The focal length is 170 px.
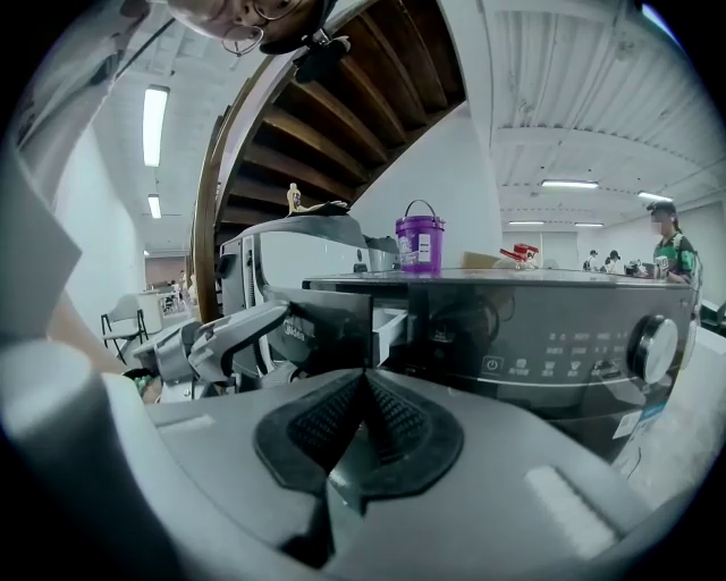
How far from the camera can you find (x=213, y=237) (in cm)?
110.8

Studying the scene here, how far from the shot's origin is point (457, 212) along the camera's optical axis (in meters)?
1.36

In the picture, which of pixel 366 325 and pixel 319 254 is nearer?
pixel 366 325

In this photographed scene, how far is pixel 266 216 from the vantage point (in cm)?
141.5

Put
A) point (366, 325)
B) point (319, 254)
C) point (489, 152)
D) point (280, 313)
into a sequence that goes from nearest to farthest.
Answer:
point (366, 325), point (280, 313), point (319, 254), point (489, 152)

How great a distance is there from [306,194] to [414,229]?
1463 mm

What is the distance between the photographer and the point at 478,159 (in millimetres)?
1183

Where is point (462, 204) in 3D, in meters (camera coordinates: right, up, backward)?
(0.860, 0.729, -1.334)

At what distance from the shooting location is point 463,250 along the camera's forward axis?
1.40 m

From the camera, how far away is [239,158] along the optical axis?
78.7cm

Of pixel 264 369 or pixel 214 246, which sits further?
pixel 214 246

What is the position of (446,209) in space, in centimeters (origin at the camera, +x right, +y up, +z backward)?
(72.9, 69.9, -139.8)

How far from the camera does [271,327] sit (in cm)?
15.6

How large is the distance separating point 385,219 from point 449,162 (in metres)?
0.83

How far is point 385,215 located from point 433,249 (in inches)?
50.82

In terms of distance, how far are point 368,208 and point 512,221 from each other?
5.44 m

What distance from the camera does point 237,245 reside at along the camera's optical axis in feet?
1.95

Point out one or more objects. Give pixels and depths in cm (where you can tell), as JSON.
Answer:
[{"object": "open drawer", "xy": [382, 323]}, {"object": "purple bucket", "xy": [419, 243], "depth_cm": 50.9}, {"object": "control panel", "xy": [567, 340]}]
